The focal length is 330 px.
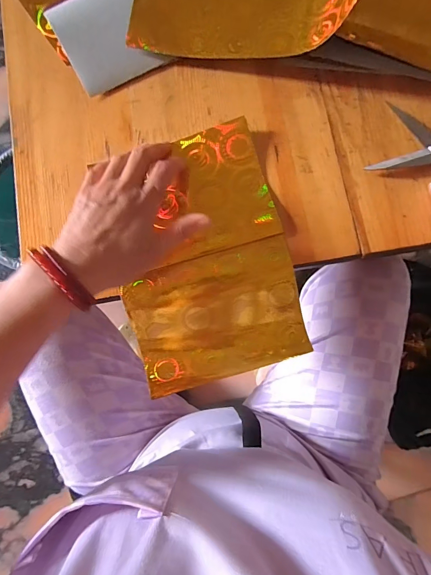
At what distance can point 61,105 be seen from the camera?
1.229 feet

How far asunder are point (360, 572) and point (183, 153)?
0.376 meters

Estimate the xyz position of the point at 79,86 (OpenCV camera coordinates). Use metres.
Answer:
(-0.153, -0.227, 0.375)

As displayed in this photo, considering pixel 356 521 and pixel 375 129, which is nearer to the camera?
pixel 356 521

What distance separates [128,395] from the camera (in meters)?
0.480

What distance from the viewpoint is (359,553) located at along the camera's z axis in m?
0.211

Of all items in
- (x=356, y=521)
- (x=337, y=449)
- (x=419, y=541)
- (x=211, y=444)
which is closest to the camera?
(x=356, y=521)

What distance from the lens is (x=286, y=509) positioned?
249mm

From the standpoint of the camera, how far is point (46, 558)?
0.227 meters

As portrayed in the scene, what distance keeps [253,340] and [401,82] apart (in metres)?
0.336

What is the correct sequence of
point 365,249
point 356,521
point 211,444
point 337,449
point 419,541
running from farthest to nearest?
point 419,541, point 337,449, point 211,444, point 365,249, point 356,521

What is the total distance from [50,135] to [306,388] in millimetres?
454

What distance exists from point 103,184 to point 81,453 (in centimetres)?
35.6

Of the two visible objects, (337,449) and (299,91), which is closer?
(299,91)

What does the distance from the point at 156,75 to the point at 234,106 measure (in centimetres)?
9.7

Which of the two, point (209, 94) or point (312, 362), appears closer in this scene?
point (209, 94)

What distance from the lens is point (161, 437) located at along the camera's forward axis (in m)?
0.451

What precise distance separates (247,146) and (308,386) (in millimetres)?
327

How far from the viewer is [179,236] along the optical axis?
0.307 metres

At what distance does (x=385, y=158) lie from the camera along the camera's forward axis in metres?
0.358

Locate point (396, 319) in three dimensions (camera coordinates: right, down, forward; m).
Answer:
(0.239, 0.042, 0.437)

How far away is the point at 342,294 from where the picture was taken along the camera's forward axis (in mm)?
451

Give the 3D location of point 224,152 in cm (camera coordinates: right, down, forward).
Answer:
(0.9, -14.5, 35.7)
